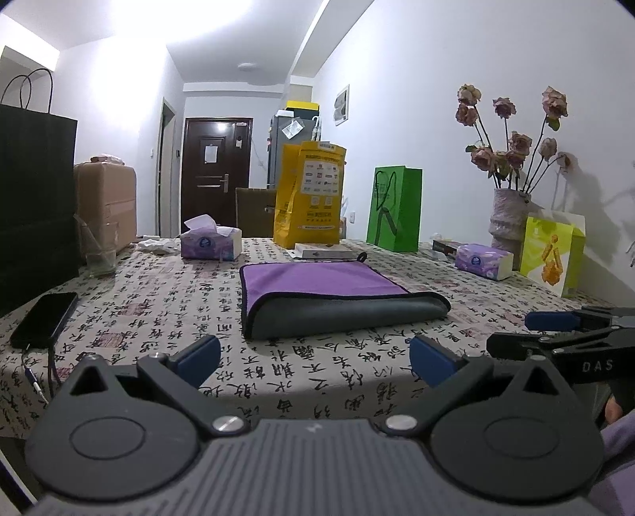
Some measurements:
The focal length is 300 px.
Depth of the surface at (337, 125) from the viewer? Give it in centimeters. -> 259.4 centimeters.
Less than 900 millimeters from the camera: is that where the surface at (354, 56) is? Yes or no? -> No.
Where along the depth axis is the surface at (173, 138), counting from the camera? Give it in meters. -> 3.773 meters.
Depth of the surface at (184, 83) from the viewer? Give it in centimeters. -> 379.4 centimeters.
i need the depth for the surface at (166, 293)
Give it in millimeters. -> 431 millimeters.
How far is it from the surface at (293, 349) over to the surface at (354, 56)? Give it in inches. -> 103.9 inches.
